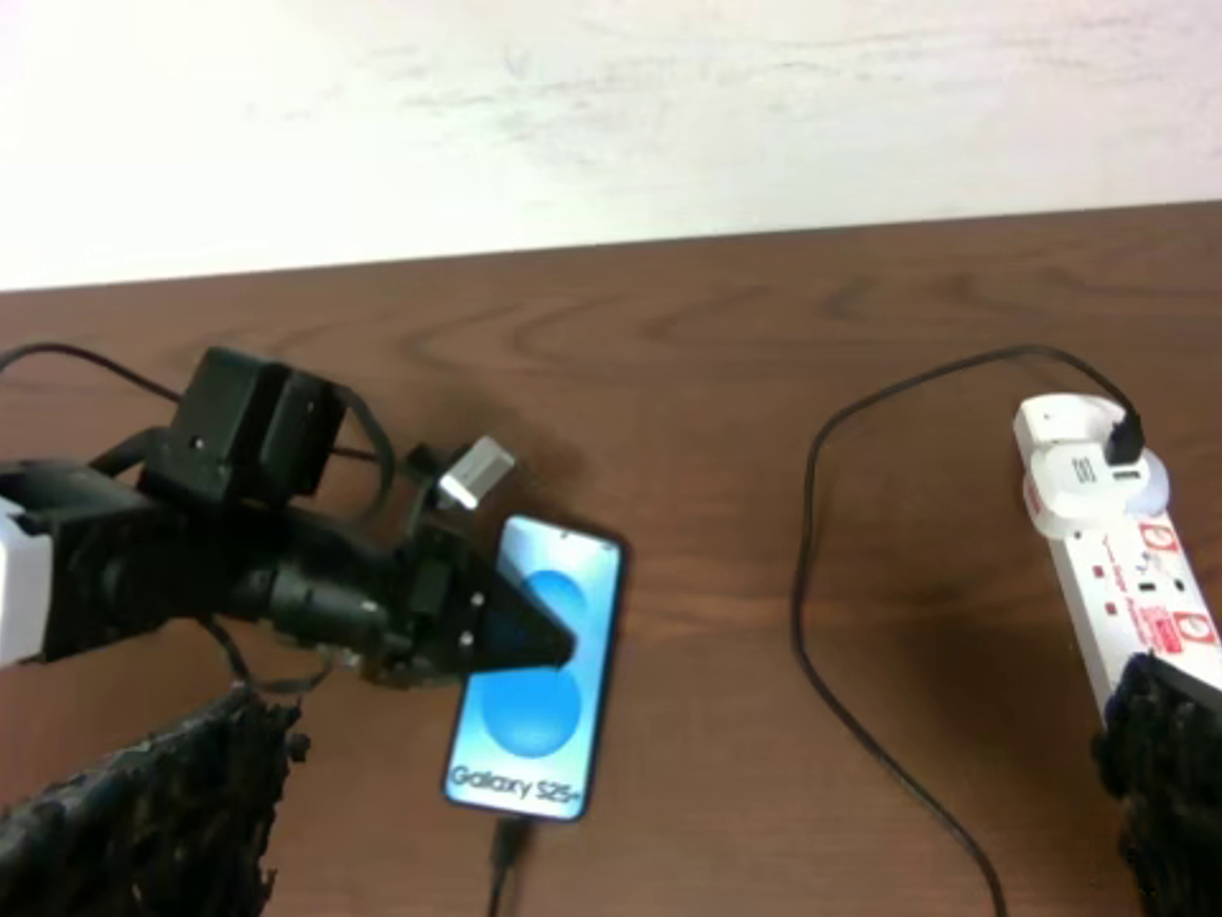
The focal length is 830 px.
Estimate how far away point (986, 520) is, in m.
0.504
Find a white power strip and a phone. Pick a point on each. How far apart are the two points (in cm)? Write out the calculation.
White power strip: at (1131, 594), depth: about 43.9 cm
Phone: at (528, 717), depth: about 44.1 cm
Gap in the image plane: about 32.9 cm
Depth gap = 44.1 - 43.9 = 0.2 cm
Total distance = sqrt(gap in the image plane^2 + depth gap^2) = sqrt(32.9^2 + 0.2^2) = 32.9 cm
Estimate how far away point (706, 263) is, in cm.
67.0
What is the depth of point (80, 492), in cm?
32.0
